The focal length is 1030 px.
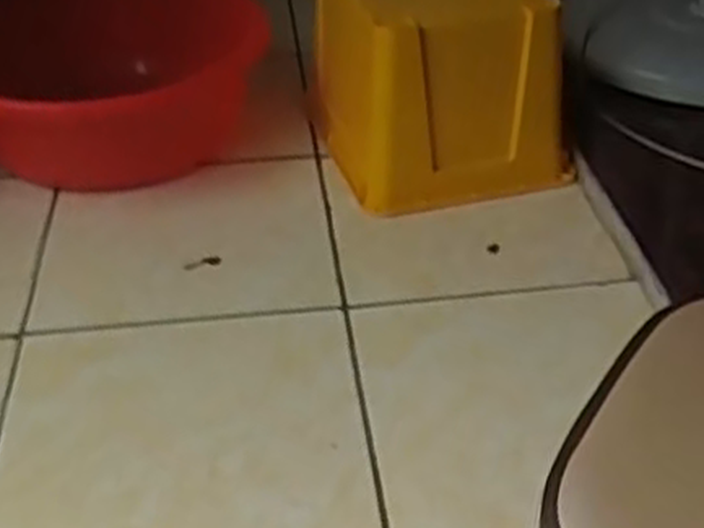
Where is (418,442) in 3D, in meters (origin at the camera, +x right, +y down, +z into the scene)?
(0.055, 0.146, 0.842)

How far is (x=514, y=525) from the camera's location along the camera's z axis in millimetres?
785

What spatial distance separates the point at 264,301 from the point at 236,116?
31.4 cm

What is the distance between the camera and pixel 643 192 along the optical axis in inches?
41.84

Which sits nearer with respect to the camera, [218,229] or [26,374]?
[26,374]

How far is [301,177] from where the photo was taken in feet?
3.88

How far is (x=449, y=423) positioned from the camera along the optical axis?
2.808 feet

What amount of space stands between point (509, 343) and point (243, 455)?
0.27 m

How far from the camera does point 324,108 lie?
47.34 inches

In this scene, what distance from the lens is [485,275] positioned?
3.328ft

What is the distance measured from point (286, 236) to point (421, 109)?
7.55 inches

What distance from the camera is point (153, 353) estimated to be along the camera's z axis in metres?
0.92

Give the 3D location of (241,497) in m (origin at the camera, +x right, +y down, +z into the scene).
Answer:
(-0.084, 0.178, 0.789)

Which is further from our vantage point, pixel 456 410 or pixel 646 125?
pixel 646 125

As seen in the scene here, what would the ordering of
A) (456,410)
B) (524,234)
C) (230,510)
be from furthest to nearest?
(524,234) > (456,410) > (230,510)

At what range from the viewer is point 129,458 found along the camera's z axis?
2.727 ft

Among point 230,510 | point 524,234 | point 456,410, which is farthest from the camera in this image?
point 524,234

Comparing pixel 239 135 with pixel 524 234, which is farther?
pixel 239 135

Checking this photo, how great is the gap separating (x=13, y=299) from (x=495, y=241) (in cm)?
47.7

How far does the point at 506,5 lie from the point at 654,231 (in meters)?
0.27

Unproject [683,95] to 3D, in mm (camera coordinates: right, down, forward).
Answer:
(412, -210, 1255)

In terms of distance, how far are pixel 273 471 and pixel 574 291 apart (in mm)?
364

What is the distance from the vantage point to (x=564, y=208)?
3.644ft
